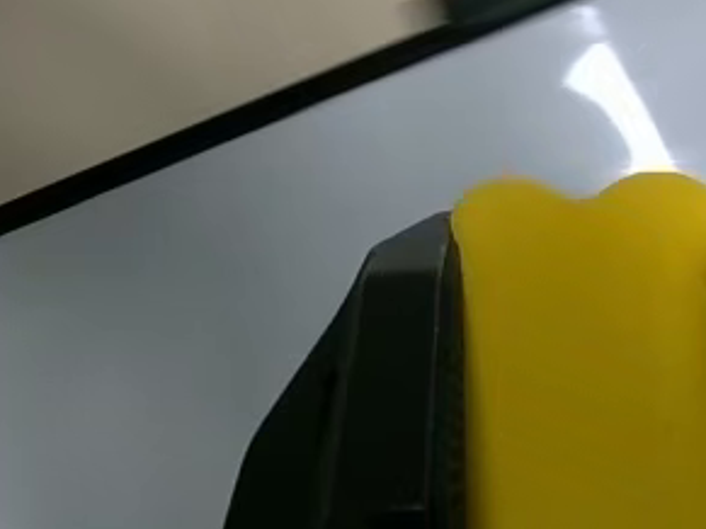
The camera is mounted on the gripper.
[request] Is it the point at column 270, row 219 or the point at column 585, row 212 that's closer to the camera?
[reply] The point at column 585, row 212, it seems.
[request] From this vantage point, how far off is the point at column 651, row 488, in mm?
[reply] Roughly 81 millimetres from the viewpoint.
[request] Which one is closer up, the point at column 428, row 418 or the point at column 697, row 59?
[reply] The point at column 428, row 418 is nearer the lens.
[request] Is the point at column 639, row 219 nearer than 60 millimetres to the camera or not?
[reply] no
